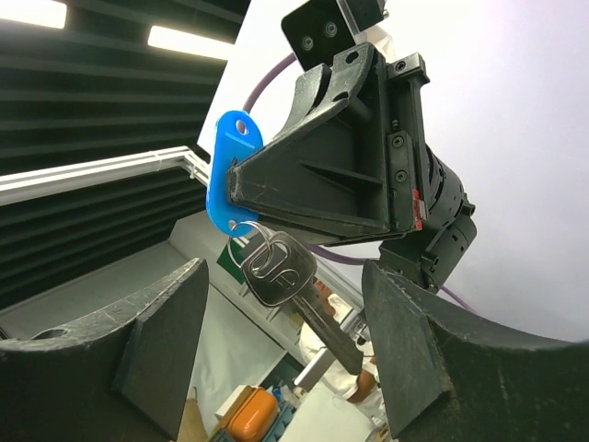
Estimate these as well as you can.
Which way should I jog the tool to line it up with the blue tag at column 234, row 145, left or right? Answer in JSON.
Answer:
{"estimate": "left"}
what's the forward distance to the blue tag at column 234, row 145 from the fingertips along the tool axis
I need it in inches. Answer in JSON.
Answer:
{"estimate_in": 1.0}
